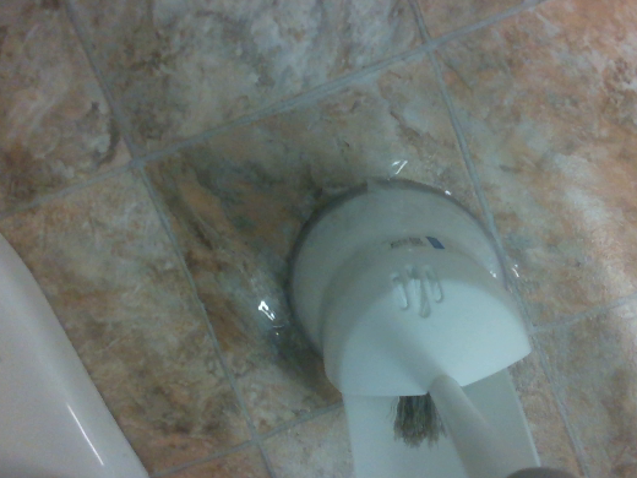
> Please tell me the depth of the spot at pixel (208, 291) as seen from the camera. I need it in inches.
13.9 inches.
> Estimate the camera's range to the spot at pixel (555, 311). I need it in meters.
Looks like 0.358 meters.
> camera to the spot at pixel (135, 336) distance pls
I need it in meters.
It's 0.356 meters away.
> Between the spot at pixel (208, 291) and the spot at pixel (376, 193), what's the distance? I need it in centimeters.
9.2 centimeters or so.
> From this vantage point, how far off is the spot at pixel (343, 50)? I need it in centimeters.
Maybe 33.2 centimeters.
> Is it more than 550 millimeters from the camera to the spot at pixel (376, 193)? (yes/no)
No.
